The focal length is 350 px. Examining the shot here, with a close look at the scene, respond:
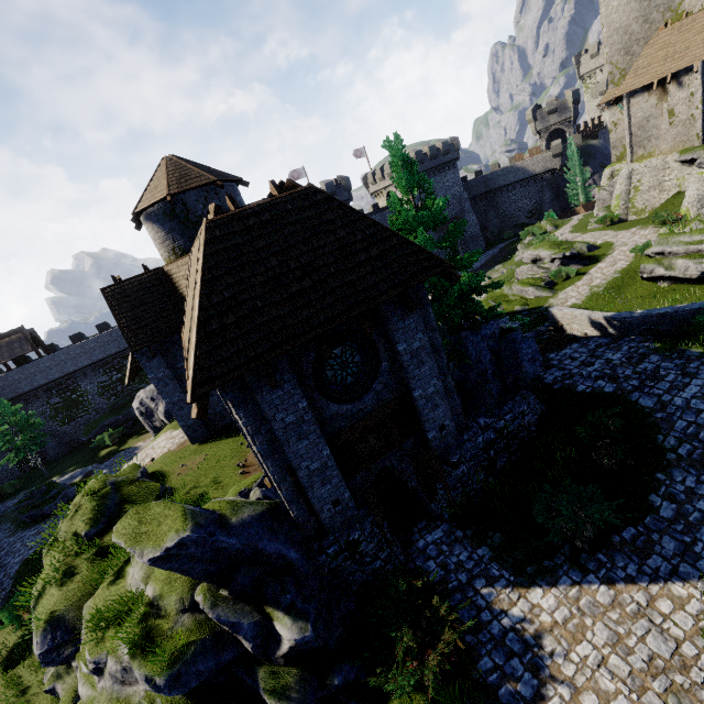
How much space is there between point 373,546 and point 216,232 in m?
9.22

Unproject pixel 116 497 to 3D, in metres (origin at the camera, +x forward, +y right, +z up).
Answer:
(14.83, -9.94, -6.14)

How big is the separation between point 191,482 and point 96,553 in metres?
3.99

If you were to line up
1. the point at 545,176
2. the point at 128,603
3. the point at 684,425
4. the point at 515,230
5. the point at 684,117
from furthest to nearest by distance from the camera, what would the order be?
1. the point at 515,230
2. the point at 545,176
3. the point at 684,117
4. the point at 684,425
5. the point at 128,603

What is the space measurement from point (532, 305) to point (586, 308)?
361cm

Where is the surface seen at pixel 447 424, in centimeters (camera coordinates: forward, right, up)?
(1072, 290, -219)

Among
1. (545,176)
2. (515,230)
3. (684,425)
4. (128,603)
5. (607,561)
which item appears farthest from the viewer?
(515,230)

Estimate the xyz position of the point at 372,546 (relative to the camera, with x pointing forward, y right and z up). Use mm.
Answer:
(9773, 565, -5391)

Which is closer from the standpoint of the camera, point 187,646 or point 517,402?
point 187,646

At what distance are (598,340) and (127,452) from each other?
37.6 metres

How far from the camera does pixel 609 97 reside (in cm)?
3281

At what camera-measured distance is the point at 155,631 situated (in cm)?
835

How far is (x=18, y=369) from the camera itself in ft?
123

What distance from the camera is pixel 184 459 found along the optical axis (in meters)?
18.1

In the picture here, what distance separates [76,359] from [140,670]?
136ft

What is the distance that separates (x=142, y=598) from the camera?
352 inches

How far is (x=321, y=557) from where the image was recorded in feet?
30.7

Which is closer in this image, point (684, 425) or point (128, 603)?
point (128, 603)

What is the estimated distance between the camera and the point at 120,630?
890 cm

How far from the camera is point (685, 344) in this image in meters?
12.3

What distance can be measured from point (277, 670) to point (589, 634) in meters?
6.97

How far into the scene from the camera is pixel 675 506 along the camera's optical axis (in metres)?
9.04

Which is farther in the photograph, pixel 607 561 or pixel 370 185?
pixel 370 185
